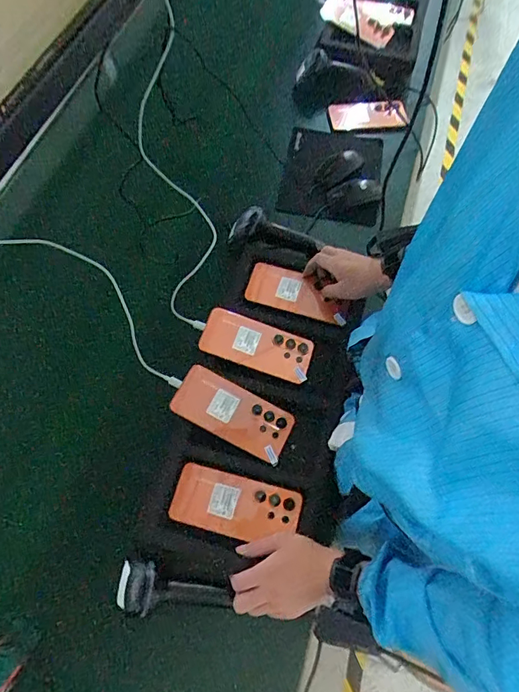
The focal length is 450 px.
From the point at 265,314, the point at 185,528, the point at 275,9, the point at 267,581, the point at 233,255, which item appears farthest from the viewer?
the point at 275,9

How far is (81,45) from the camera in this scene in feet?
1.308

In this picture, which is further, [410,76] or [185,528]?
[410,76]

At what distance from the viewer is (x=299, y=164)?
903mm

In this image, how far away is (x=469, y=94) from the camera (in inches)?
79.11

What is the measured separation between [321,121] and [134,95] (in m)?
0.548

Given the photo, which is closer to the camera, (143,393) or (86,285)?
(86,285)

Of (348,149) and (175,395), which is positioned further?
(348,149)

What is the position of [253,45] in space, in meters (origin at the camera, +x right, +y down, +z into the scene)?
(-0.012, -0.587, 0.870)

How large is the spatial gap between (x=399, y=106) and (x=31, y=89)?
0.874 metres

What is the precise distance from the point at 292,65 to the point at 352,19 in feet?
0.579

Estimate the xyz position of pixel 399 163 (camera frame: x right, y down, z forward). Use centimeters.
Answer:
(28.7, -37.2, 91.0)

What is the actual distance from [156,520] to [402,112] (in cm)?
96.3

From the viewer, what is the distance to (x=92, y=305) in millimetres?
555

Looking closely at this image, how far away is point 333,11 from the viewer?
1.033 m

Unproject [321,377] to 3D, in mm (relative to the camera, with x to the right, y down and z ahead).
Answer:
(93, 47, 666)

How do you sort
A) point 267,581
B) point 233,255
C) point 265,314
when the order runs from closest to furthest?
point 267,581 → point 265,314 → point 233,255

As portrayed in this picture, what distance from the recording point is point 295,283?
74.1cm

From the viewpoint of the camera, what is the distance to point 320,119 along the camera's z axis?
979 millimetres

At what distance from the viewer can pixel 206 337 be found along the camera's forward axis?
671 mm

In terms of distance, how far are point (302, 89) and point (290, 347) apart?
0.612m

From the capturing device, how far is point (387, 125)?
985 millimetres

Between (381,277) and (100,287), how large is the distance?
0.386 metres
